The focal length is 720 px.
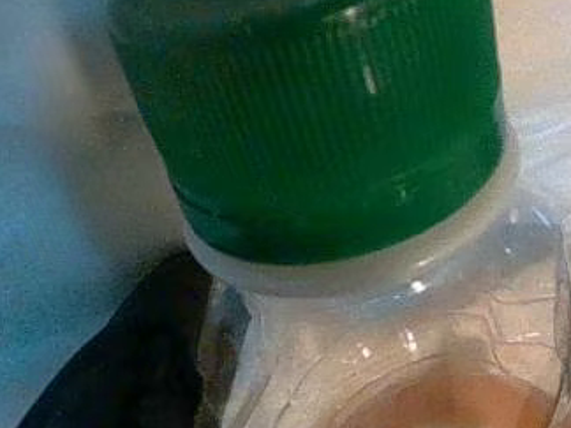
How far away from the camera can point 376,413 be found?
82 millimetres

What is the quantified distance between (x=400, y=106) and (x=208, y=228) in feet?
0.070

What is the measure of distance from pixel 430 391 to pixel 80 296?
0.047 metres

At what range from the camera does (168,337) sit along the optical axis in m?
0.080

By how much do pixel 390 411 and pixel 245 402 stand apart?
0.65 inches

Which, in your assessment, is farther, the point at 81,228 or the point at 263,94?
the point at 81,228

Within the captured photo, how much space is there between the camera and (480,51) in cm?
6.0

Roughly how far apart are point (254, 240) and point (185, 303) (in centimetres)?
2.3

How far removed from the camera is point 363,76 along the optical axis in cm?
5.5

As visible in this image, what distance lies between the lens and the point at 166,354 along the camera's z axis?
0.078 m

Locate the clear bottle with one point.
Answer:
[409,393]

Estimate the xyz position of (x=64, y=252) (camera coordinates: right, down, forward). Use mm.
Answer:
(-27, 5, 91)

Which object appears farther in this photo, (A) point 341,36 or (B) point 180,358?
(B) point 180,358

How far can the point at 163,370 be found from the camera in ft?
0.251

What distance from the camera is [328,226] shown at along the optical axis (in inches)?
2.37

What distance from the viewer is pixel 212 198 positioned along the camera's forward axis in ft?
0.207

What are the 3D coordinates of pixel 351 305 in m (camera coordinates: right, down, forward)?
(0.007, 0.010, 0.074)
